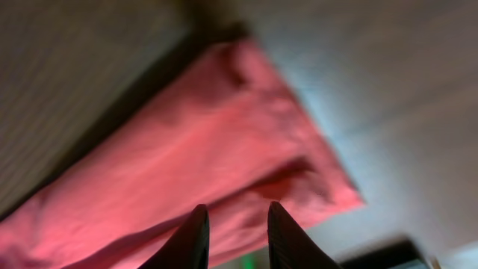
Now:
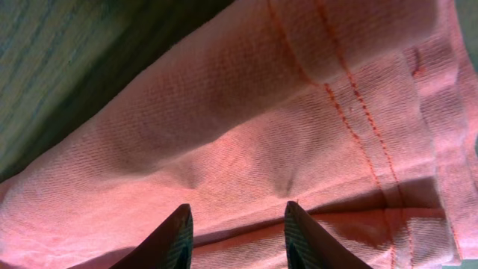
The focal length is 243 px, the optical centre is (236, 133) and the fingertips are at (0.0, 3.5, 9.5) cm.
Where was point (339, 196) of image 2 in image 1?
[261, 174]
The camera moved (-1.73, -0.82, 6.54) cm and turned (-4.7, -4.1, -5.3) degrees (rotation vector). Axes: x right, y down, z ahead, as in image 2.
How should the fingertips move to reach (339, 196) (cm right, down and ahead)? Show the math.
Match in image 1: (261, 174)
Lens distortion: small
Without the rotation = (261, 174) rotated by (4.7, 4.1, 5.3) degrees = (275, 157)
Disparity in x = 275 - 339 = -64 px
Pixels from centre = 275 - 236 = 39 px
Depth = (focal length × move right - pixels from centre × move ahead) / disparity = (243 × (-1.73) - 39 × 6.54) / (-64) = (-420.39 - 255.06) / (-64) = -675.45 / (-64) = 10.6 cm
Right of the camera = (x - centre x) × depth / focal length = (339 - 236) × 10.6 / 243 = 4.5 cm
Down from the camera = (y - centre y) × depth / focal length = (196 - 133) × 10.6 / 243 = 2.7 cm
From the fingertips = (right, down, depth) - fingertips = (4.5, 2.7, 10.6) - (0.0, 3.5, 9.5) = (4.5, -0.8, 1.1) cm
Between the fingers? maybe
